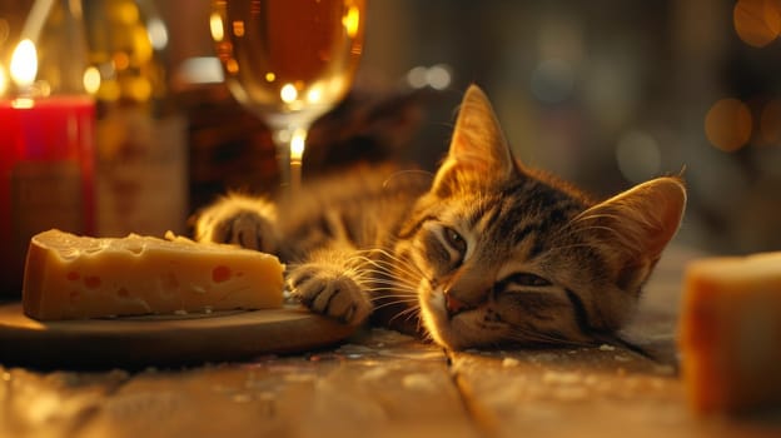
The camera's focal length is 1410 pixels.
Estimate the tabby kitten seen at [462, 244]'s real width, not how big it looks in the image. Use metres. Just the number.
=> 0.126
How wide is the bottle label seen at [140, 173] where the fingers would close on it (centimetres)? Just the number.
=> 7.2
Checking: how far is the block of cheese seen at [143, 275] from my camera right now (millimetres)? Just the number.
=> 607
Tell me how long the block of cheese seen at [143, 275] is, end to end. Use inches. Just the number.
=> 4.4
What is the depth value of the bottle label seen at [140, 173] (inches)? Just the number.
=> 31.8
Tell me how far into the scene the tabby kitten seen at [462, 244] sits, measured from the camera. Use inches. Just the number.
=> 27.0
